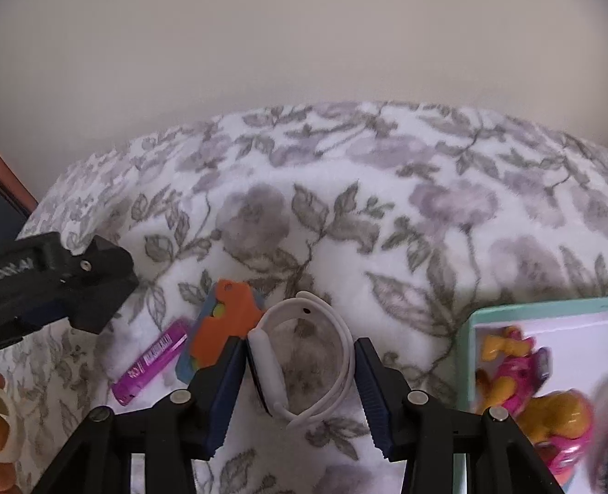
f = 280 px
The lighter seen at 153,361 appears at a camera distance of 16 centimeters.
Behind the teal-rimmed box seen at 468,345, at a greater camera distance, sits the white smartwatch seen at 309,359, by 4 centimeters.
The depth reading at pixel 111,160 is 42 centimeters.
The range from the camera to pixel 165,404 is 7 centimeters.
